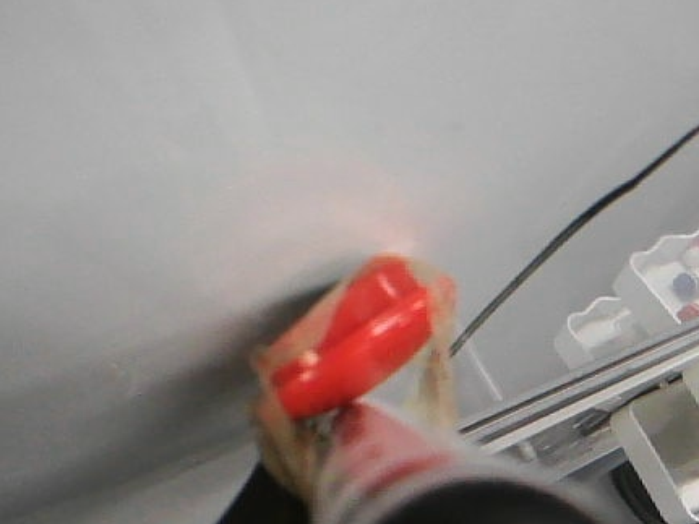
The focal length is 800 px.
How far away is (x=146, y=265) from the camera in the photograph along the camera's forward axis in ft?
0.281

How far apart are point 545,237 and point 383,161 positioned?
0.055m

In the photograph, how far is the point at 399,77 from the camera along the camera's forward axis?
0.262 ft

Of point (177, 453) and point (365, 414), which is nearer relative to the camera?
point (365, 414)

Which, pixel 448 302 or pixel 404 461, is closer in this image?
pixel 404 461

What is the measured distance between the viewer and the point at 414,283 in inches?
4.66

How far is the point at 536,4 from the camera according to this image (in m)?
0.079

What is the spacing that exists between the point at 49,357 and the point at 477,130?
0.057 meters

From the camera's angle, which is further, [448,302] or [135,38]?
[448,302]

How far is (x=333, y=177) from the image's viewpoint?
0.090 meters

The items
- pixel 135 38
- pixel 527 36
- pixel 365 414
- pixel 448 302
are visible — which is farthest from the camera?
pixel 448 302

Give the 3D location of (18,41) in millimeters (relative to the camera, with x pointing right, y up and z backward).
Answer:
(-23, 16, -57)

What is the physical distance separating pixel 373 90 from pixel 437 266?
0.184 feet

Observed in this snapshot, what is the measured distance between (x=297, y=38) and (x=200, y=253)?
0.032 m

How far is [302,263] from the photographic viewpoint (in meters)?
0.110

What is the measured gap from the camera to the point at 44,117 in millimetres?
64

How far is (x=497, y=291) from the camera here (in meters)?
0.149

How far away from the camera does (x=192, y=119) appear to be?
0.071 meters

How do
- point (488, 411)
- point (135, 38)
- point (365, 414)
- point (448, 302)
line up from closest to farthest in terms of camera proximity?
point (135, 38)
point (365, 414)
point (448, 302)
point (488, 411)

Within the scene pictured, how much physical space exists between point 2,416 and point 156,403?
0.077ft

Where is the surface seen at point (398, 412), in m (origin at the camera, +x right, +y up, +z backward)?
(0.007, -0.022, -0.116)

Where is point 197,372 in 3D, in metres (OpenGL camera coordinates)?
(-0.023, -0.017, -0.121)
